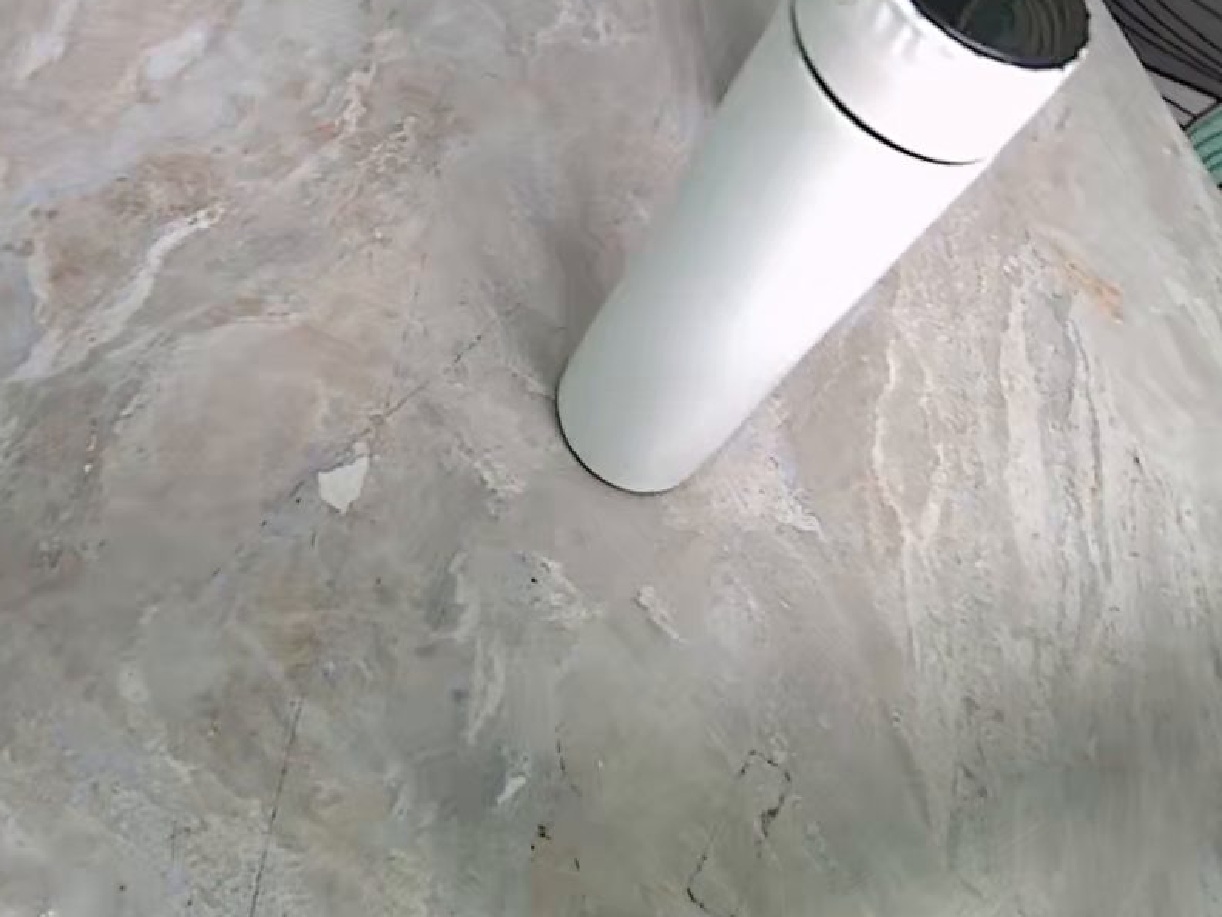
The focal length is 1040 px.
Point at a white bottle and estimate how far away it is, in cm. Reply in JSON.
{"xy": [926, 33], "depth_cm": 21.9}
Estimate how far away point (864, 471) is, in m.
0.452
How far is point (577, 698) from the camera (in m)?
0.364
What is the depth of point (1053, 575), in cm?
46.5
